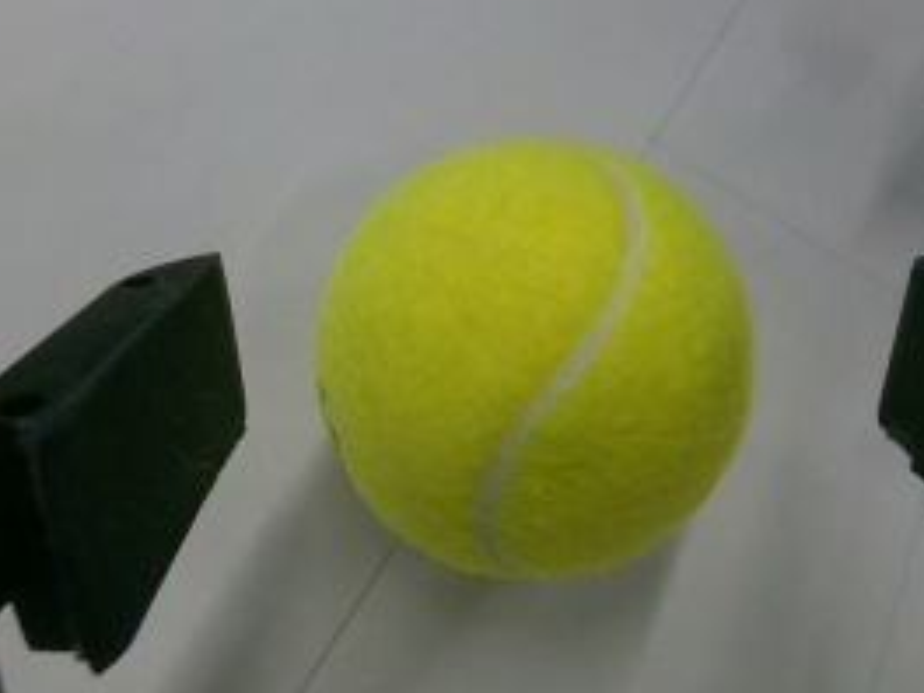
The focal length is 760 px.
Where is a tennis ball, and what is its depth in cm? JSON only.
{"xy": [533, 351], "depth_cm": 8.9}
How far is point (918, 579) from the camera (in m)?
0.16
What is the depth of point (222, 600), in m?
0.12
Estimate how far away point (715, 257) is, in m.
0.10
